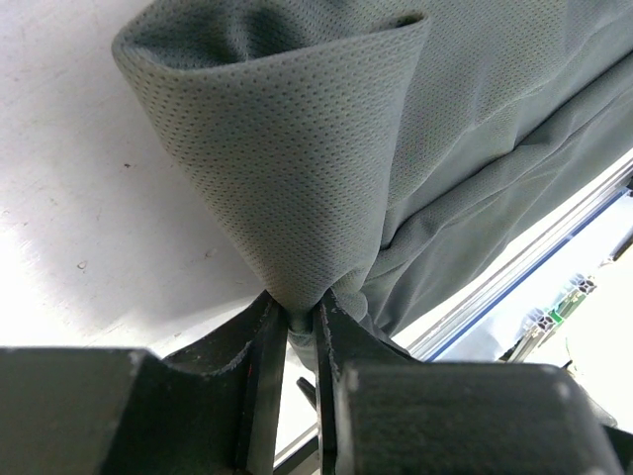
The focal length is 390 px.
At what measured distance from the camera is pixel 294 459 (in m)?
0.330

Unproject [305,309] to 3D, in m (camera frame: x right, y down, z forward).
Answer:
(-0.003, 0.021, 0.119)

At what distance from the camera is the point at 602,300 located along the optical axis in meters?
0.870

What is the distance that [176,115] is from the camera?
0.226 ft

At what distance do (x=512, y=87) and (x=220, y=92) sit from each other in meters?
0.116

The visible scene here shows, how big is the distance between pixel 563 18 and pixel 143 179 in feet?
0.474

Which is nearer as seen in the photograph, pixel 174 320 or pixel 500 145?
pixel 174 320

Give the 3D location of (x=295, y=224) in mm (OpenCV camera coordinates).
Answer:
(-5, -4, 92)

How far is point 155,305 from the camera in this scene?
11.8 cm

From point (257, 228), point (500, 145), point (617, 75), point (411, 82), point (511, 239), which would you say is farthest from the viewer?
point (511, 239)

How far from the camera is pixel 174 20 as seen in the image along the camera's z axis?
0.066 metres

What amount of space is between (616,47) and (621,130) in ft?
0.323

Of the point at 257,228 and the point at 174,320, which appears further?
the point at 174,320

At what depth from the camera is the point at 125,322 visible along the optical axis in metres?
0.115

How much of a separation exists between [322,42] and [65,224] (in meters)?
0.068

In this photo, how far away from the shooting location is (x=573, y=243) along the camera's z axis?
446mm

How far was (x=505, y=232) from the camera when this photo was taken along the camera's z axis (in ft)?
0.759

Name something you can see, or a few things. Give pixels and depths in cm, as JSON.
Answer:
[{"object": "t-shirt", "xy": [297, 148], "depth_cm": 7.6}]
